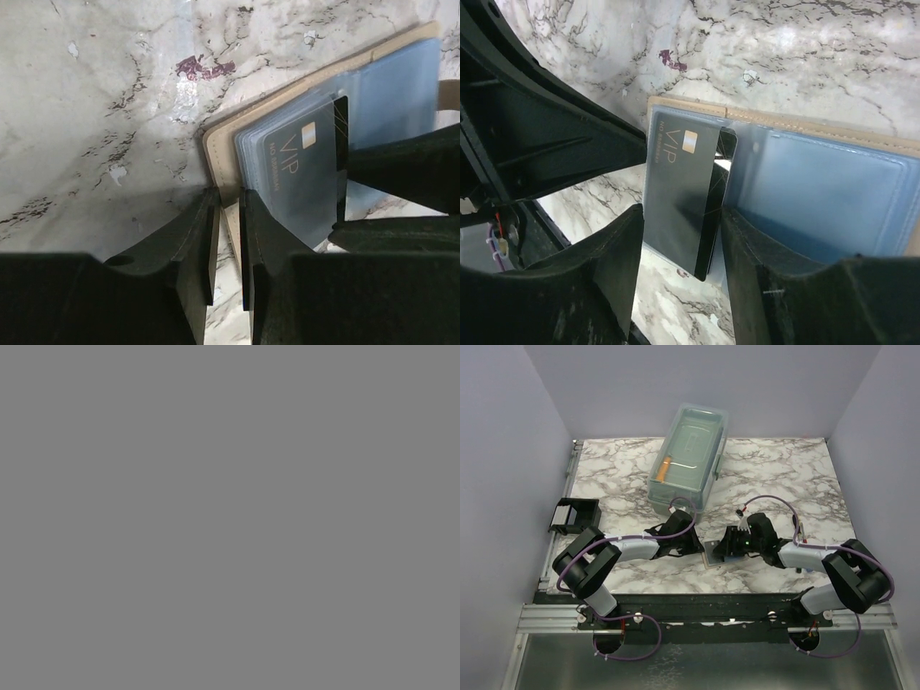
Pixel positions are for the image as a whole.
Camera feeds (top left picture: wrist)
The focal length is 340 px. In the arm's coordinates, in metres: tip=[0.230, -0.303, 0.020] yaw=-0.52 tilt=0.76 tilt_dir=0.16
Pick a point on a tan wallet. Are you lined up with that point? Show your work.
Tan wallet: pixel (217, 155)
Where the gripper would land if it went straight down: (226, 195)
Error right in the picture ≈ -0.003 m
Error up in the picture ≈ 0.020 m
Picture right, in the arm's axes = (cos(yaw), sin(yaw)) = (cos(-0.52), sin(-0.52)) = (0.868, -0.497)
Picture up, in the arm's axes = (-sin(yaw), cos(yaw)) = (0.497, 0.868)
Move = error right × picture right + error up × picture up = -0.003 × (0.868, -0.497) + 0.020 × (0.497, 0.868) = (0.007, 0.019) m
New position = tip + move = (0.230, -0.303) + (0.007, 0.019) = (0.237, -0.284) m
Distance to move = √(0.007² + 0.019²) = 0.02025 m
Lined up (within 0.02 m)? 0.02025 ≥ 0.02, so no
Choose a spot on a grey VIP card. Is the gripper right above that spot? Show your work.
Grey VIP card: pixel (298, 176)
Where the gripper would land if it went straight down: (226, 195)
Error right in the picture ≈ 0.036 m
Error up in the picture ≈ 0.002 m
Picture right, in the arm's axes = (cos(yaw), sin(yaw)) = (cos(-0.52), sin(-0.52)) = (0.868, -0.497)
Picture up, in the arm's axes = (-sin(yaw), cos(yaw)) = (0.497, 0.868)
Move = error right × picture right + error up × picture up = 0.036 × (0.868, -0.497) + 0.002 × (0.497, 0.868) = (0.032, -0.016) m
New position = tip + move = (0.230, -0.303) + (0.032, -0.016) = (0.262, -0.319) m
Distance to move = √(0.032² + (-0.016)²) = 0.036 m
Lined up (within 0.02 m)? 0.036 ≥ 0.02, so no
